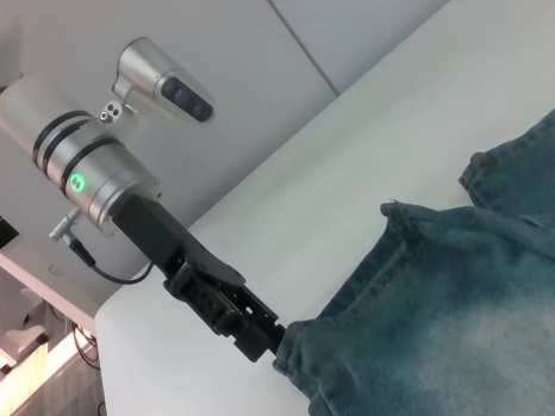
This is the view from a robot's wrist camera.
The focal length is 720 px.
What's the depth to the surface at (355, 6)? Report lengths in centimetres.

About 88.5 centimetres.

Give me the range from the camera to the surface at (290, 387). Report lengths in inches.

19.9 inches or so.

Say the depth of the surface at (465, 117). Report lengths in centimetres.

About 63.8 centimetres.

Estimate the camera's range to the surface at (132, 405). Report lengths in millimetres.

Close to 634 millimetres.

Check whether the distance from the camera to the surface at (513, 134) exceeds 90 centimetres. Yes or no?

No.

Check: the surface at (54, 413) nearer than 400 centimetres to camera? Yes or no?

Yes.

